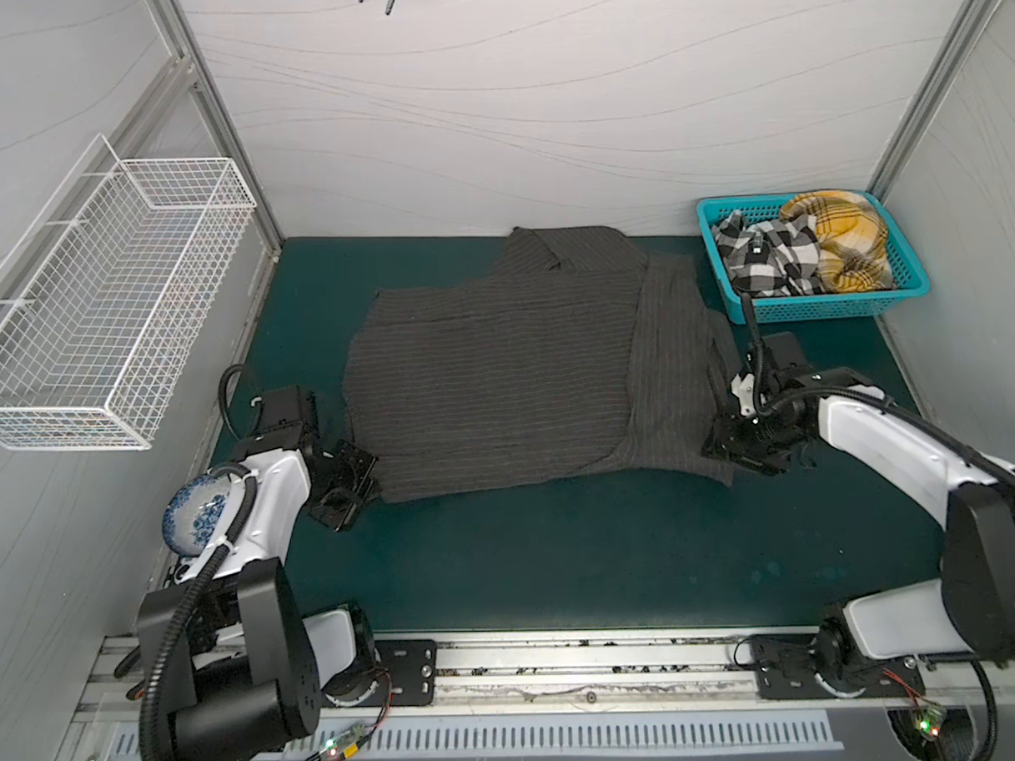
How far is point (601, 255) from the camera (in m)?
1.22
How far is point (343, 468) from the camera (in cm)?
75.6
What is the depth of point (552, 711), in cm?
72.7
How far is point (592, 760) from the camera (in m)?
0.70
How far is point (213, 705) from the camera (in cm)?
41.0
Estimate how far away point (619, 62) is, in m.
0.98
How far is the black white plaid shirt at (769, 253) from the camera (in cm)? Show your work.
Actual size ≈ 18.2 cm
Edges: (719, 257), (819, 249)
Apparent size = √((819 - 719)² + (257 - 249)²) = 100 px
Focal length ≈ 610 px
Distance from the camera = focal length × actual size / apparent size = 610 × 18.2 / 100 = 111.0 cm
